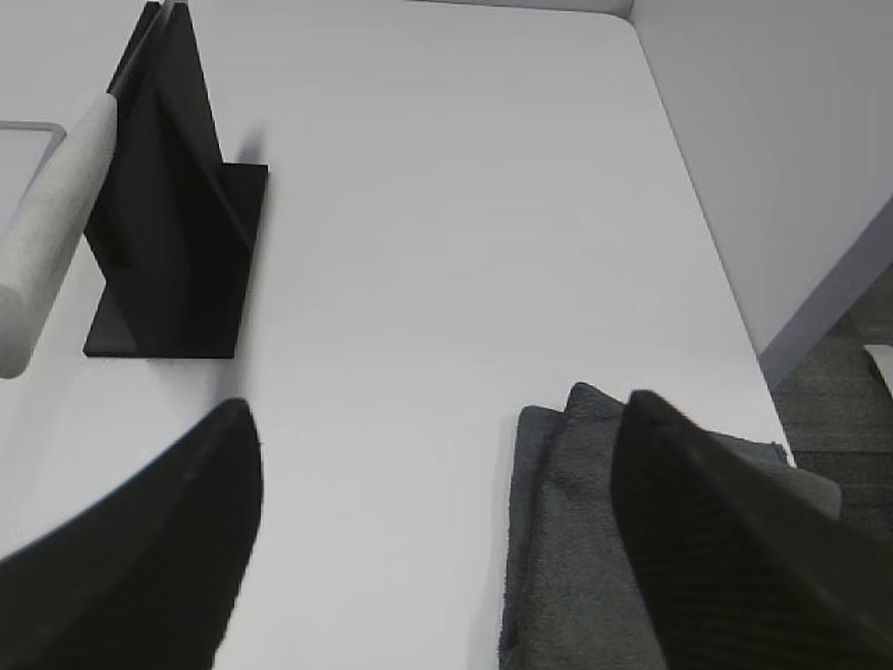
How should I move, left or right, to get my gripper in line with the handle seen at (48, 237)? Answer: Left.
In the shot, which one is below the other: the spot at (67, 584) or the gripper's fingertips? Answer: The spot at (67, 584).
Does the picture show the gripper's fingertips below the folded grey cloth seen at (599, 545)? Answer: No.
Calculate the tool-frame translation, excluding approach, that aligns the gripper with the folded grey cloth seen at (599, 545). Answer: 7.6 centimeters to the right, then 16.2 centimeters down.
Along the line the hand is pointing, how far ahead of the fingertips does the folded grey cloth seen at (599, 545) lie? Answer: Around 14.7 centimeters.
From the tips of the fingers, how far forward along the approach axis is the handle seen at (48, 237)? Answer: Around 12.8 centimeters.
